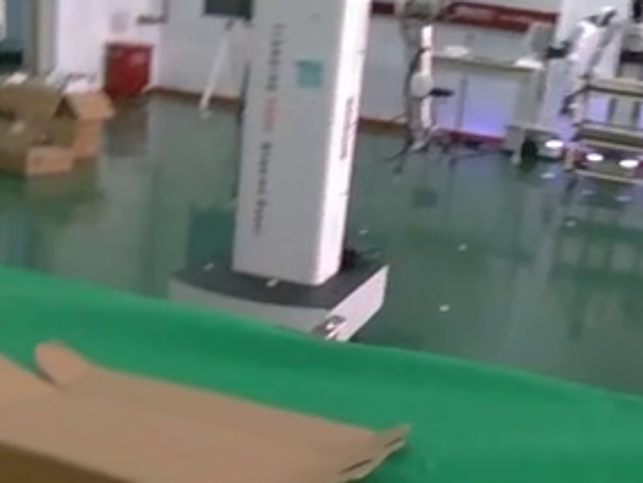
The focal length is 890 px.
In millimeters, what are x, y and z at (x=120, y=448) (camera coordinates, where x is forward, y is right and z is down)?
(545, -122, 127)

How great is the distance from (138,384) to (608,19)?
227.26 inches

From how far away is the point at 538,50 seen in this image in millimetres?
6128

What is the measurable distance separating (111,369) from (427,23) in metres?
2.283

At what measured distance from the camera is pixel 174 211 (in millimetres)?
4372

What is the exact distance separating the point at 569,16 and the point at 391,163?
175.5 centimetres

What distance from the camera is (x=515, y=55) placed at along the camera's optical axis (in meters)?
6.298

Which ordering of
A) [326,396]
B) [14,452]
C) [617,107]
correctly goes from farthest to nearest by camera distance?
[617,107] → [326,396] → [14,452]

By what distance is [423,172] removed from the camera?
562.5cm

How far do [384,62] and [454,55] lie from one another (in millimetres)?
643

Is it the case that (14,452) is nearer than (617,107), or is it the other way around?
(14,452)

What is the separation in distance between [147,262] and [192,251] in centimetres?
25.0

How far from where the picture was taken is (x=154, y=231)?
402.1 cm

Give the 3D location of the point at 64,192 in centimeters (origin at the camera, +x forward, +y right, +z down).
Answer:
(451.7, -125.6, -23.0)

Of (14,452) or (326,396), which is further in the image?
(326,396)

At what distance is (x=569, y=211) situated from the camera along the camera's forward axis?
5030 mm

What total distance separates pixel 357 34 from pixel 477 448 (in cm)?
212.0

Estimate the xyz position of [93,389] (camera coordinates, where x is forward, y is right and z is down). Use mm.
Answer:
(684, -172, 113)

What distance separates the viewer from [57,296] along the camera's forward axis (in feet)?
2.875

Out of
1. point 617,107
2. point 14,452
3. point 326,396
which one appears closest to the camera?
point 14,452

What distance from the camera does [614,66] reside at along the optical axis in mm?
5890

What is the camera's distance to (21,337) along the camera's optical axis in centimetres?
77.5
